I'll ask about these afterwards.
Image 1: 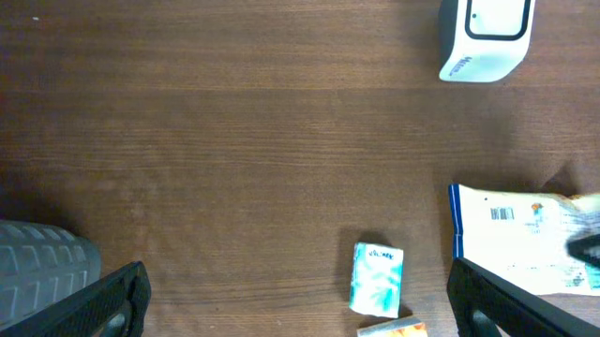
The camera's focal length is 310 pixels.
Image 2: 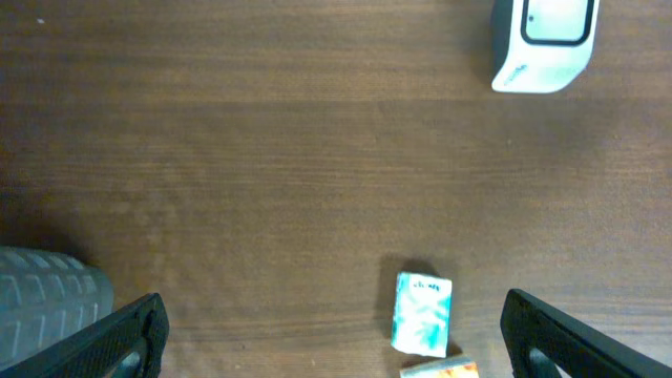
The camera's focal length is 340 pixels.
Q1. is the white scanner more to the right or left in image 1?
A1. Right

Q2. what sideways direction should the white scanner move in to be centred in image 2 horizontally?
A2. Left

